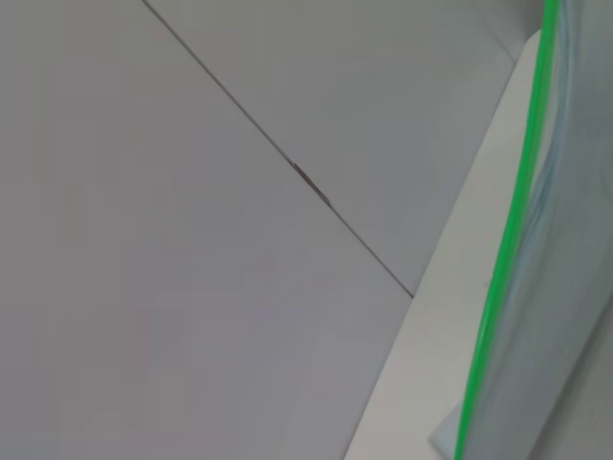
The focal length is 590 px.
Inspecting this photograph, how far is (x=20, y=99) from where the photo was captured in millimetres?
341

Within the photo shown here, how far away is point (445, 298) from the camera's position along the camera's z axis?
52.5cm

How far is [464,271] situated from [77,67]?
357mm

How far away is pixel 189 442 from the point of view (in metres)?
0.374

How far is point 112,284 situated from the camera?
358 mm

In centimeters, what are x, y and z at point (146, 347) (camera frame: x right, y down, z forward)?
(-10.0, 7.3, 36.6)

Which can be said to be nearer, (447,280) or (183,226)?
(183,226)

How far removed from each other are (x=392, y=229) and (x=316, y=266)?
0.335ft

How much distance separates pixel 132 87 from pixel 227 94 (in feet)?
0.260

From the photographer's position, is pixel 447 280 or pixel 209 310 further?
pixel 447 280

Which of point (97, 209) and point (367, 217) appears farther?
point (367, 217)

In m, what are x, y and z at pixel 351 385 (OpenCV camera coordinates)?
(0.036, 0.126, 0.477)

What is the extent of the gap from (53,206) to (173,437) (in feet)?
0.521

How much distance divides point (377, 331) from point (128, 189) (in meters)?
0.247

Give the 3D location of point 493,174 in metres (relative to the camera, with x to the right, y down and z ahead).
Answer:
(0.192, -0.058, 0.609)

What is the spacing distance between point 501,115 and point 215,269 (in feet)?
1.407

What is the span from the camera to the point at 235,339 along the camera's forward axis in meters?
0.410

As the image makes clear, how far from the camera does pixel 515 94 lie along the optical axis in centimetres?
69.4

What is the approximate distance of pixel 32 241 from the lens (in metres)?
0.331

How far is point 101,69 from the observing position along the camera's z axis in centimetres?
37.7

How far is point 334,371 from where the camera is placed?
0.468 m
